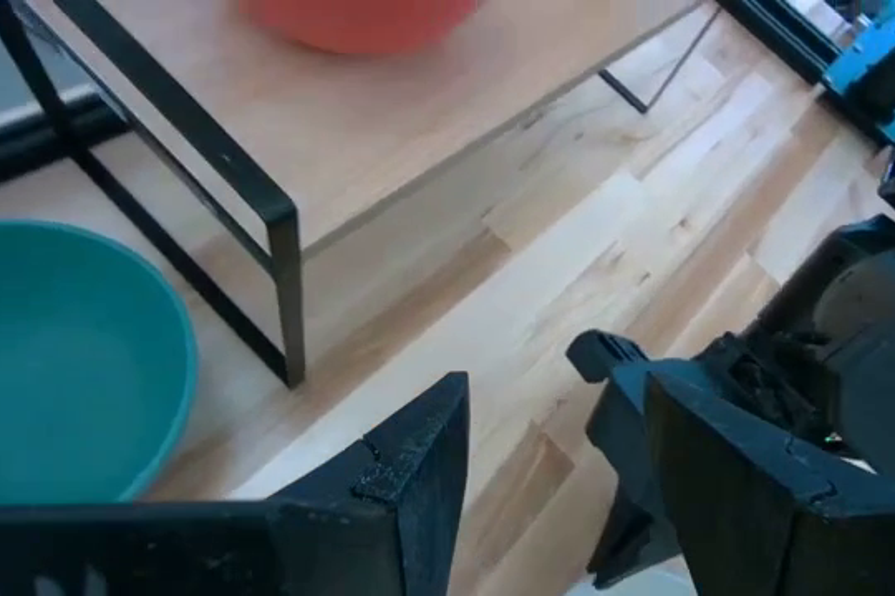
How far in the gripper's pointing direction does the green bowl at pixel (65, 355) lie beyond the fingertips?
156 mm
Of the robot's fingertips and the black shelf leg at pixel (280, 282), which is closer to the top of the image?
the black shelf leg at pixel (280, 282)
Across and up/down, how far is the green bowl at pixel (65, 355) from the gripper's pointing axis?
244 mm to the left, 65 mm down
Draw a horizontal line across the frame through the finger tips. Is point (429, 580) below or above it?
below
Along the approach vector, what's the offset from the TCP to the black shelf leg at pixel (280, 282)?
92 mm
